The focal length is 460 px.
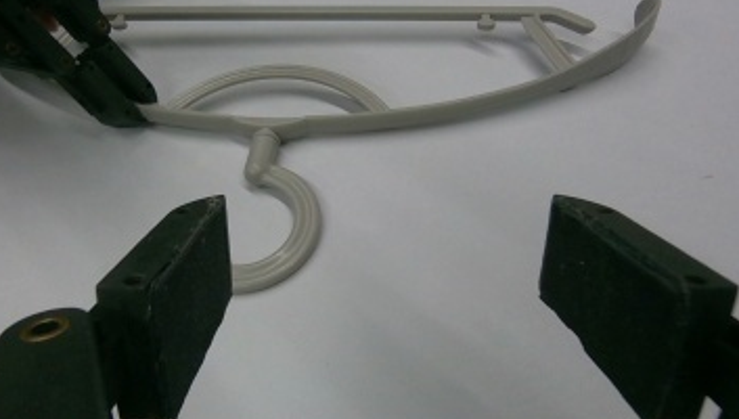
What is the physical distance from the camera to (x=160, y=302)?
2.58 inches

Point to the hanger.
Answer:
(375,118)

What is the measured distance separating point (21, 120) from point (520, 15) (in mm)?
303

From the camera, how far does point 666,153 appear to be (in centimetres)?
21.7

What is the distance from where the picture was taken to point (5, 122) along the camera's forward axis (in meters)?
0.248

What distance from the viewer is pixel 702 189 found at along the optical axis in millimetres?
203

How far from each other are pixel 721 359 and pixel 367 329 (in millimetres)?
114

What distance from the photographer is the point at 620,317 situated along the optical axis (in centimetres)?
7.9

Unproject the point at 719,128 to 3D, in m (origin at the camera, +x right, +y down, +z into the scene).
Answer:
(0.168, -0.039, 0.226)

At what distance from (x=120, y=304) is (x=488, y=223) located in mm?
158

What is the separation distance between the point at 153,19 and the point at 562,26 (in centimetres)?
26.9

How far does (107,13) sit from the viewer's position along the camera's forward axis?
0.970ft

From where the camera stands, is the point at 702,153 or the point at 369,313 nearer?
the point at 369,313

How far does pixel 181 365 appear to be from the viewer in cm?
7.3

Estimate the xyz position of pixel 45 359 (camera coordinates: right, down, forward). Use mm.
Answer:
(-41, 19, 55)

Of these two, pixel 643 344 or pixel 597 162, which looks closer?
pixel 643 344

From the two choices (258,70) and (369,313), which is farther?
(258,70)

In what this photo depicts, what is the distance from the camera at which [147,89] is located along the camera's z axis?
0.239 metres
